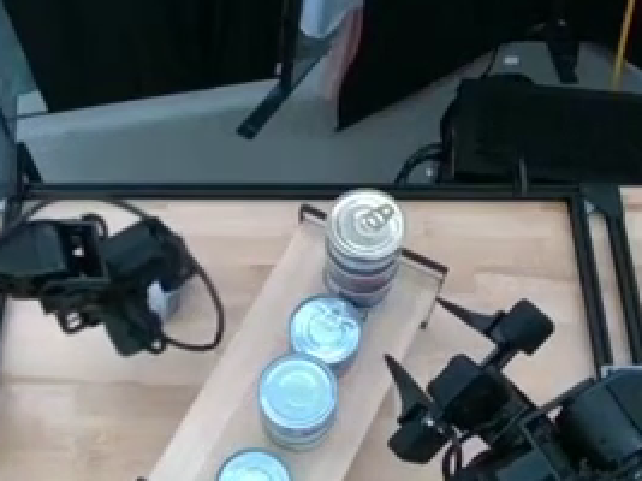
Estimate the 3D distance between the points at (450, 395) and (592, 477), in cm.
14.5
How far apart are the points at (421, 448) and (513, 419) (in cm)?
9.3
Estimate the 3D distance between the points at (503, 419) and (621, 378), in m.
0.106
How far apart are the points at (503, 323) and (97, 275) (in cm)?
40.0
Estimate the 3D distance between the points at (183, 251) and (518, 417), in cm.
42.8
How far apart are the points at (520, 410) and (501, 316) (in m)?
0.088
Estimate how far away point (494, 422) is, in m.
0.675
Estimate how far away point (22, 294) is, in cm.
75.6
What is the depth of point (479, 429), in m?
0.677
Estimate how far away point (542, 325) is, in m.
0.685
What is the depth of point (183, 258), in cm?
89.8
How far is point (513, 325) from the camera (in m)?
0.684
